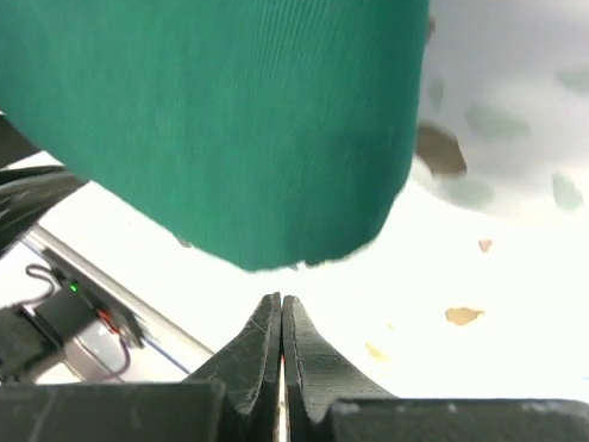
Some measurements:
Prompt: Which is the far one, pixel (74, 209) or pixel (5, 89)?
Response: pixel (74, 209)

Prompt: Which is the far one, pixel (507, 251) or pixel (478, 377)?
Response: pixel (478, 377)

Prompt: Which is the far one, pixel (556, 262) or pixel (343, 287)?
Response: pixel (343, 287)

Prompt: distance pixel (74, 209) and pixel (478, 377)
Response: 38.6 centimetres

